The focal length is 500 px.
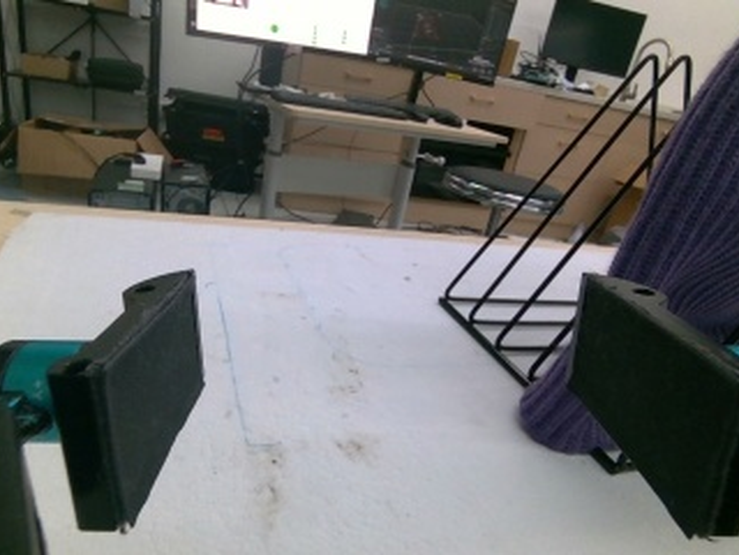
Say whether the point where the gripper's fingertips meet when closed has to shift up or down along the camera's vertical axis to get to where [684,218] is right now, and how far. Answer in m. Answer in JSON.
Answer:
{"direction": "up", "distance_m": 0.028}

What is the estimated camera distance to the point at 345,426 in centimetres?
21.6

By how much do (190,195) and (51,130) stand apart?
3.583 feet

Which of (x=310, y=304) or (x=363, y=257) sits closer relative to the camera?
(x=310, y=304)

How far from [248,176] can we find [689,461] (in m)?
2.711

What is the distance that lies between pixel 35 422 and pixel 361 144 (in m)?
2.464

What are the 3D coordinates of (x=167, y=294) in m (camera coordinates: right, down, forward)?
(-0.035, 0.003, 0.084)

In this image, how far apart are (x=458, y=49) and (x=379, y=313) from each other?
5.925 feet

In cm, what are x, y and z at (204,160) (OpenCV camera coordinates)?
(-87.7, -61.8, 259.0)

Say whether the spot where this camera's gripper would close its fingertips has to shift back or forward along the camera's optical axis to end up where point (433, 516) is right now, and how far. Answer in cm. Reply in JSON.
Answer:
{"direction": "forward", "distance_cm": 6.8}

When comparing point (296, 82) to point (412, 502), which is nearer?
point (412, 502)

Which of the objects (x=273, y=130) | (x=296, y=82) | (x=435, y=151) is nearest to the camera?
(x=273, y=130)

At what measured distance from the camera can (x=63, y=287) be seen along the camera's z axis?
0.887ft

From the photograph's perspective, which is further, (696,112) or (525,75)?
(525,75)

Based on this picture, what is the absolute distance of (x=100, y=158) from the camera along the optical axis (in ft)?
7.115

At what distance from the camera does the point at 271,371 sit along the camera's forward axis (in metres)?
0.242

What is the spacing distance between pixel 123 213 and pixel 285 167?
1494 mm

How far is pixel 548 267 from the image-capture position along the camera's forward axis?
0.478 m

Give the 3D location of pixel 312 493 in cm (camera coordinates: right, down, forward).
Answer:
(-2.1, 7.7, 17.8)

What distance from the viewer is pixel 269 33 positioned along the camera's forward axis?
1566 millimetres

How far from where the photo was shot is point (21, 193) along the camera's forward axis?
2154 millimetres

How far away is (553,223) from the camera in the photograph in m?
3.059

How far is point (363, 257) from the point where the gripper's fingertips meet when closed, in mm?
295

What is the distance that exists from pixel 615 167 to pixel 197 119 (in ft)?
7.822

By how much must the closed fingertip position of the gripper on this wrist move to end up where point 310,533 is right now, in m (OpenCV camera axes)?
(-0.023, 0.078, 0.051)

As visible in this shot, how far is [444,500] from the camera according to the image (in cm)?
18.9

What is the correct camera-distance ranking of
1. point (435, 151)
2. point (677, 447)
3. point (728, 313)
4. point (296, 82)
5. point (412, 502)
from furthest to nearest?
point (435, 151) → point (296, 82) → point (728, 313) → point (412, 502) → point (677, 447)
